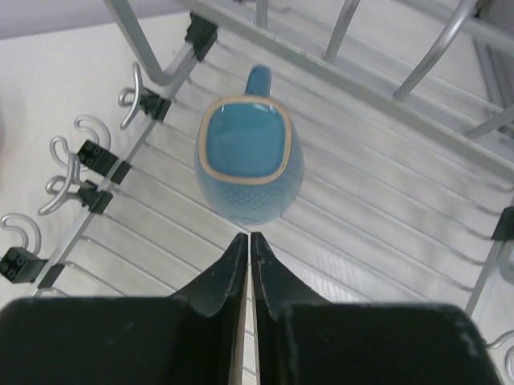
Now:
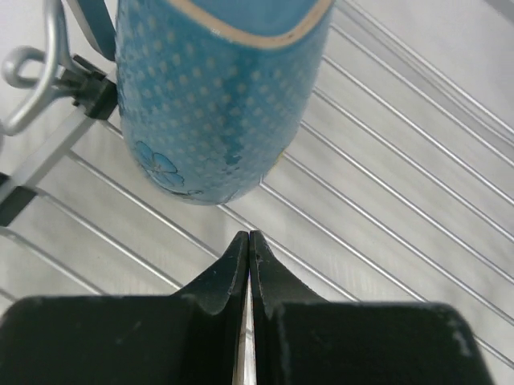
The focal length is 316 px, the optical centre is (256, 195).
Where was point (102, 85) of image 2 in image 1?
[158, 101]
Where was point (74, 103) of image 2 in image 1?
[145, 113]
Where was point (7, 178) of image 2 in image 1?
[117, 158]
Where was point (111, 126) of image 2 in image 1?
[165, 124]
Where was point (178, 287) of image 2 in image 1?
[217, 222]
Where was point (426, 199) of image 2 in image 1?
[391, 147]
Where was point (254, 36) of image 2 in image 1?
moved
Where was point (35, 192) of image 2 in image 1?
[130, 165]
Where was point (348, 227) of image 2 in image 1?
[331, 173]
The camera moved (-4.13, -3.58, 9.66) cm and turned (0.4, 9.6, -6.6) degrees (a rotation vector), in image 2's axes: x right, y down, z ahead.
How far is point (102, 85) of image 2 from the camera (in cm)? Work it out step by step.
In image 1: (158, 101)
Lens distortion: small
With the camera's turn undone = (158, 101) rotated by (-0.4, -9.6, 6.6) degrees = (109, 83)
Shift in x = 109 - 102 = 7 px, too small to triangulate
Depth by eye ≈ 13.9 cm
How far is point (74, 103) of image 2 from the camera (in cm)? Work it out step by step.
In image 1: (145, 113)
Lens distortion: small
With the camera's turn undone = (145, 113) rotated by (-0.4, -9.6, 6.6) degrees = (93, 93)
Shift in x = 93 - 74 = 19 px
Pixels from centre = 93 - 256 = -163 px
Depth = (focal length * move right - pixels from centre * move ahead) / shift = (316 * (-4.13) - (-163) * 9.66) / 19 = (-1305.08 - (-1574.58)) / 19 = 269.5 / 19 = 14.2 cm
